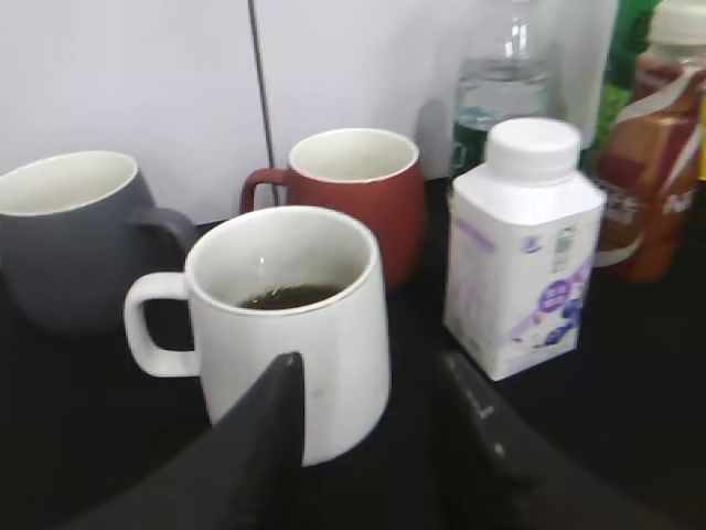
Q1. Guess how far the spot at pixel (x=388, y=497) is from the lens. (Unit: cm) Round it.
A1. 22

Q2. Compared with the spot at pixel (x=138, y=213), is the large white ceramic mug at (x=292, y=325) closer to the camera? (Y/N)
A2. Y

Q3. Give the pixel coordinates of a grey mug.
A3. (x=72, y=236)

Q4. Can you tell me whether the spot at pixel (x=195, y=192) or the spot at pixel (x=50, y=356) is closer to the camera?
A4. spot at pixel (x=50, y=356)

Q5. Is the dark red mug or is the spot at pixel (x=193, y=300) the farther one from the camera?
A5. dark red mug

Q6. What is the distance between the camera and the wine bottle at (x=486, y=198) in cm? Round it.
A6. No wine bottle visible

